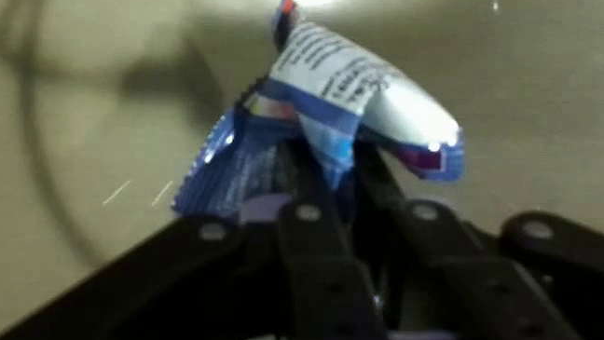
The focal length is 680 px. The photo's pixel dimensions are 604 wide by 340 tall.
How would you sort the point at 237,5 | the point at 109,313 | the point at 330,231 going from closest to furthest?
the point at 109,313
the point at 330,231
the point at 237,5

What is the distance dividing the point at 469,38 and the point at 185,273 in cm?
17.7

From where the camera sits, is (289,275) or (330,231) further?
(330,231)

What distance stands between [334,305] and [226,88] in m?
0.170

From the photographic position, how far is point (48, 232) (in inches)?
10.65

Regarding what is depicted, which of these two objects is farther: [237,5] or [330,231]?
[237,5]

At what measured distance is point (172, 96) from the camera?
259 millimetres

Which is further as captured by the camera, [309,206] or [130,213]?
[130,213]

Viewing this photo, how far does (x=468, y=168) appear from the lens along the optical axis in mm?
263

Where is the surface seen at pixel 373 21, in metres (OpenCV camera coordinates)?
(0.026, -0.054, 0.253)

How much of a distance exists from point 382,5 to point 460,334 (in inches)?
6.67

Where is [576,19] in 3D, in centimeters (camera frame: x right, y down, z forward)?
(9.5, -5.3, 25.2)

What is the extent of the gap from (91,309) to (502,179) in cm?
19.6

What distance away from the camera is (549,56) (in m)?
0.255

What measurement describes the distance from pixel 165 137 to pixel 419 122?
0.444 feet

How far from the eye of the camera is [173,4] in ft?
0.826

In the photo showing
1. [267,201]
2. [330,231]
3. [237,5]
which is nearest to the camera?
[330,231]

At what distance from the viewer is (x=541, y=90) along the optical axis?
0.844ft

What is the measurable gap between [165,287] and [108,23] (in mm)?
174

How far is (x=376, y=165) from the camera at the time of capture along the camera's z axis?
0.158 metres

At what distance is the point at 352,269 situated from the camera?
10.7 cm

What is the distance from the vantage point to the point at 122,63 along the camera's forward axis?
256mm

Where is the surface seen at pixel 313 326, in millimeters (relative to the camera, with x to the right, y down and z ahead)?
(1, 21, 94)
